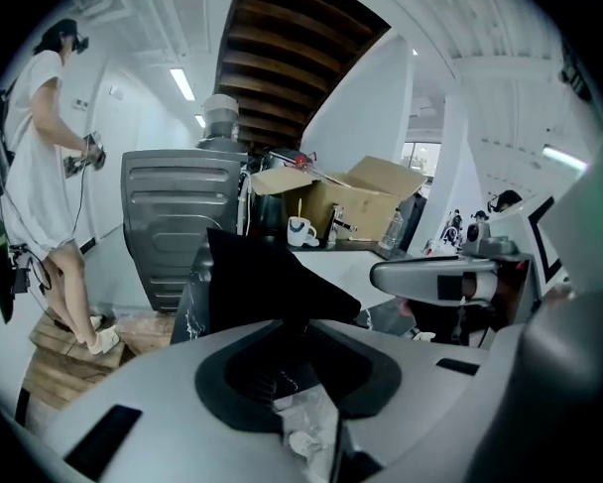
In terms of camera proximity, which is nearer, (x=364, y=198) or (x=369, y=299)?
(x=369, y=299)

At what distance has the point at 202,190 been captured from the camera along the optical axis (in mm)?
514

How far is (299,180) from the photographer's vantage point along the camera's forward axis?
580 mm

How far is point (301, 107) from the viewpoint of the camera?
1606 mm

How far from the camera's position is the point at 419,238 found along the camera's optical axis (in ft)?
4.833

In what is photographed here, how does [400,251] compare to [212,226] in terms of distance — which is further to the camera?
[400,251]

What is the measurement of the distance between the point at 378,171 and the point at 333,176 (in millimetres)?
332

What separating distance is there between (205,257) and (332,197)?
50.6 cm

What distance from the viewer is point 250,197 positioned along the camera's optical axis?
667 mm

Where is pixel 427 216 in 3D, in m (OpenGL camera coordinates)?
(1.412, 0.286, -1.381)

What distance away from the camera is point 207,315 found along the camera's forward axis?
0.195 m

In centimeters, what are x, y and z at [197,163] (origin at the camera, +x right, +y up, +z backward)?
(-39.1, 30.0, -46.5)

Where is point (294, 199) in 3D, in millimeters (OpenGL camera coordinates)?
(-40, 227, -798)

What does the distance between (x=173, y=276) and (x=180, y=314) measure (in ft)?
1.932

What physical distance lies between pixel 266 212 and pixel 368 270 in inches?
50.55

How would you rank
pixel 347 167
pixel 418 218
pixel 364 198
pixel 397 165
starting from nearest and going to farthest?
pixel 364 198
pixel 397 165
pixel 347 167
pixel 418 218

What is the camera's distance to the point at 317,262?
0.486 m

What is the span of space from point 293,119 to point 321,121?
392mm

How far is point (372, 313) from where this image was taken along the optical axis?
28.6 cm

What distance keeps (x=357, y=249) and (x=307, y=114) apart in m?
2.103

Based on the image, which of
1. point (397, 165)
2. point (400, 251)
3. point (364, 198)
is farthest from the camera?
point (397, 165)

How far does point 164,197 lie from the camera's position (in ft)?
1.488
